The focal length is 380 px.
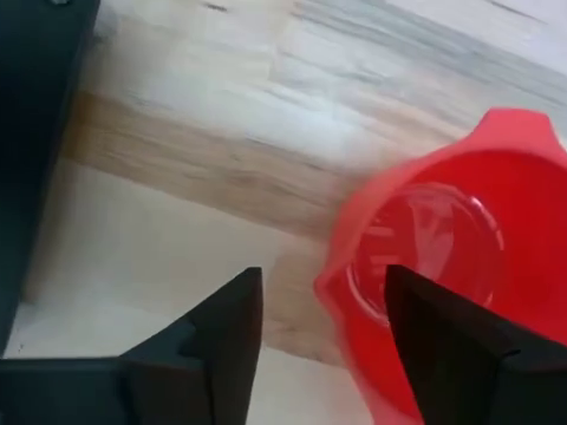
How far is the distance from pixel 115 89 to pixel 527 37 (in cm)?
14.4

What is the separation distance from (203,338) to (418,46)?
119 mm

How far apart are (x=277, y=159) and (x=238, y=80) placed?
0.098 ft

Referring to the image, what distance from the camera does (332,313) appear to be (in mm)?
136

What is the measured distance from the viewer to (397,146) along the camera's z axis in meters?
0.134

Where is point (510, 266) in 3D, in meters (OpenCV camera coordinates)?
(0.077, 0.018, 0.128)

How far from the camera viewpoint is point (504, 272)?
130 millimetres

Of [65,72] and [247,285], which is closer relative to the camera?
[247,285]

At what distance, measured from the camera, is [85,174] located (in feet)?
0.433

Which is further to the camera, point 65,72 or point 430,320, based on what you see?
point 65,72

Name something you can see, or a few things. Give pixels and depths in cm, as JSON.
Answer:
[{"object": "red cup", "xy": [487, 247], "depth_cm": 13.1}]

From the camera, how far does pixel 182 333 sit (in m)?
0.067

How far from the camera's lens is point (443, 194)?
0.422 ft

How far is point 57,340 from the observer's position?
137 mm

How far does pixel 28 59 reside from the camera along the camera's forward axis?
115 mm

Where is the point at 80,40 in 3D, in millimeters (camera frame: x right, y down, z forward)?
(-61, -52, 115)

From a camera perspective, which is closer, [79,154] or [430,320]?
[430,320]
